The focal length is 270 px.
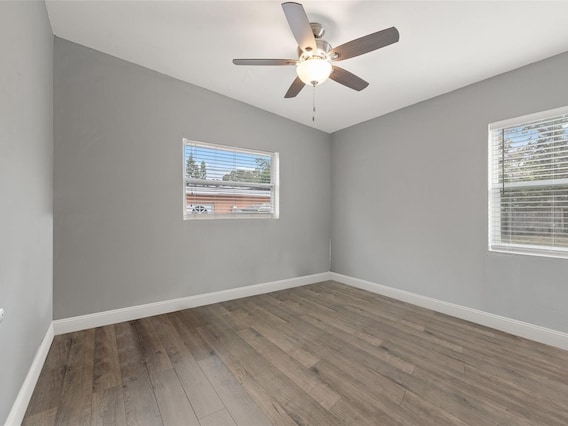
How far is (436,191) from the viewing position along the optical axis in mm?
3154

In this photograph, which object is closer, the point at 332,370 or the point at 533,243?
the point at 332,370

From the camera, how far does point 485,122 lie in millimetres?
2731

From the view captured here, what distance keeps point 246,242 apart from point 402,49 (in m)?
2.81

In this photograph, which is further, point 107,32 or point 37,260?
point 107,32

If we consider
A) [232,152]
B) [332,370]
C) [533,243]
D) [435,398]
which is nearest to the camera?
[435,398]

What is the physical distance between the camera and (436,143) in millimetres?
3143

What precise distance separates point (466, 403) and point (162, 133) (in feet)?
11.9

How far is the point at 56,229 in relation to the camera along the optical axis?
2704 millimetres

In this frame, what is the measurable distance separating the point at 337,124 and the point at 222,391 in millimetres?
3739

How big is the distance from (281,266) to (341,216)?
1281 millimetres

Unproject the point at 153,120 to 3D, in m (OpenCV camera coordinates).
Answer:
(-1.46, -1.04, 3.16)

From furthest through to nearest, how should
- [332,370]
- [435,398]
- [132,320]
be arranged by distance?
[132,320]
[332,370]
[435,398]

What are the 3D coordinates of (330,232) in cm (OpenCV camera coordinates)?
(81, 33, 467)

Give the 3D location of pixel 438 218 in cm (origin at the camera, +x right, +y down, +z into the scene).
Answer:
(182, 6, 314)

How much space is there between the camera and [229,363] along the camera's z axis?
2.16 m

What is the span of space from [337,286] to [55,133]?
3.86 meters

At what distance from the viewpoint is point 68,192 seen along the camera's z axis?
2.75 m

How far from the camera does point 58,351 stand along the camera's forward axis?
240cm

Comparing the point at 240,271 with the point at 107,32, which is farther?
the point at 240,271

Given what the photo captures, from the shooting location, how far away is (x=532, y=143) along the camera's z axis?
250 cm

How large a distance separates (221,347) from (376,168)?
2.99 meters

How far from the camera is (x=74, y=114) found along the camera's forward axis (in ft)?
9.09
